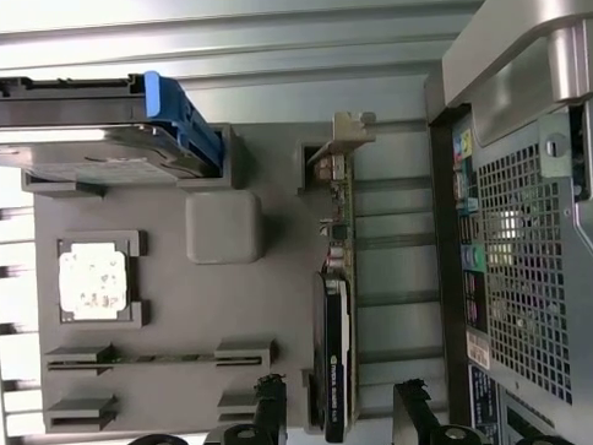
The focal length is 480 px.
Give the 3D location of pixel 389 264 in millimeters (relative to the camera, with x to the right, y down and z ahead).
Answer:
(64, 29, 332)

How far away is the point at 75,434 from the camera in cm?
33.5

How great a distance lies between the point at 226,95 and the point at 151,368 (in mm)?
194

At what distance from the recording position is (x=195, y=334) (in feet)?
1.07

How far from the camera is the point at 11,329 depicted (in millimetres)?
339

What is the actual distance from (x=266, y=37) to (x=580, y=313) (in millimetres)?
263

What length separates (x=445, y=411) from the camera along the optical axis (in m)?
0.32

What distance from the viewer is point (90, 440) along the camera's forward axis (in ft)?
1.10

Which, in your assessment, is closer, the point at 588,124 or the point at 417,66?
the point at 588,124

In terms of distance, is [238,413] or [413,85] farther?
[413,85]

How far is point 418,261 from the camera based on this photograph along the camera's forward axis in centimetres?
33.1

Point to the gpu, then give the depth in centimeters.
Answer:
[339,320], 24.9 centimeters

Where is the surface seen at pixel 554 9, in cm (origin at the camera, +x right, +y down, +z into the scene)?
(9.1, -7.5, 17.0)

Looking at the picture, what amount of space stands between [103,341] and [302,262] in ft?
0.47

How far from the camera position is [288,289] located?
0.33 metres

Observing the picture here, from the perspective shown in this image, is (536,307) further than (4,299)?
No

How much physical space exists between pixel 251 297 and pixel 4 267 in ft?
0.57

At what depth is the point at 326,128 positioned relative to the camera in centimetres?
33.1
